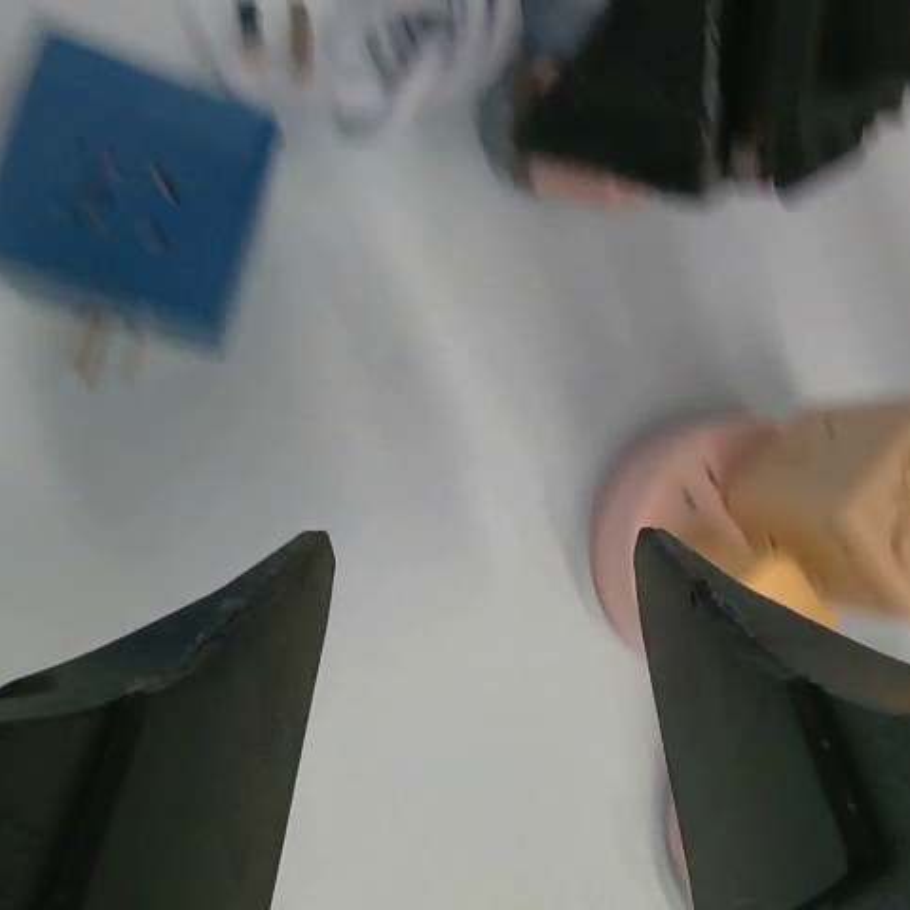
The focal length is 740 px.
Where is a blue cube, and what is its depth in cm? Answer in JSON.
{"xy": [127, 190], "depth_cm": 17.8}
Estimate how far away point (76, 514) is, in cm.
22.6
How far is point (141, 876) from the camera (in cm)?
7.3
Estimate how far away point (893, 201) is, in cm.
33.1
